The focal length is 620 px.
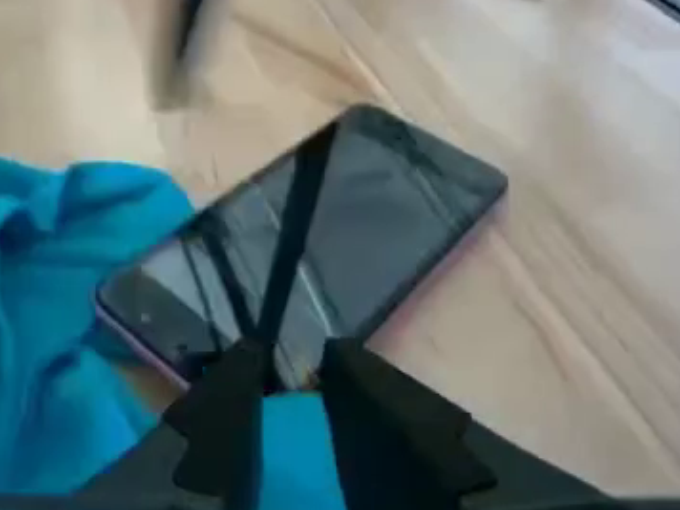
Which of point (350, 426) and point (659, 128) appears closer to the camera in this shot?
point (350, 426)

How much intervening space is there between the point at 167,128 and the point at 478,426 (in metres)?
0.23

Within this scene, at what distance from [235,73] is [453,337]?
178 mm

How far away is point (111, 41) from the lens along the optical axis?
0.32 meters

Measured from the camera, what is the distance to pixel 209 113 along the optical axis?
283 millimetres

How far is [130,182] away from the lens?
199mm

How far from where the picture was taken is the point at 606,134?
1.018ft

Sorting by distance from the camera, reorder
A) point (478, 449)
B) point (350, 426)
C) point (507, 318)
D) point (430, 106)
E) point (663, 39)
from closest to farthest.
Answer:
1. point (478, 449)
2. point (350, 426)
3. point (507, 318)
4. point (430, 106)
5. point (663, 39)

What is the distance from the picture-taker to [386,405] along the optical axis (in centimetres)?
8.0

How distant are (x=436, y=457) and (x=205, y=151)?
219mm

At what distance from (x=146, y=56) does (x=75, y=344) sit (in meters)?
0.20

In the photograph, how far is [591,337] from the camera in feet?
0.73

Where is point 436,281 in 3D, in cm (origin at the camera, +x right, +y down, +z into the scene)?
(3.3, 1.0, 23.1)

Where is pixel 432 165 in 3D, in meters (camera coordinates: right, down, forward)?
(0.036, -0.036, 0.259)

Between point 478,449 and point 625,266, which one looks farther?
point 625,266

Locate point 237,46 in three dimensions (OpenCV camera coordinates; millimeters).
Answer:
(-56, -112, 329)

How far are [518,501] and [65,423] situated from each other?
117 mm

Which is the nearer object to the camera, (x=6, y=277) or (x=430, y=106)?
(x=6, y=277)

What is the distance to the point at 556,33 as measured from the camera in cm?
37.7

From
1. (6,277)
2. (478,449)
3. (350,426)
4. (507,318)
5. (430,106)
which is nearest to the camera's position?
(478,449)

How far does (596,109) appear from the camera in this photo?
326 mm

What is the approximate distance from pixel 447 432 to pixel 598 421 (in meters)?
0.15

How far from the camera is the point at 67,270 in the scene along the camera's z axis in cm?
17.4
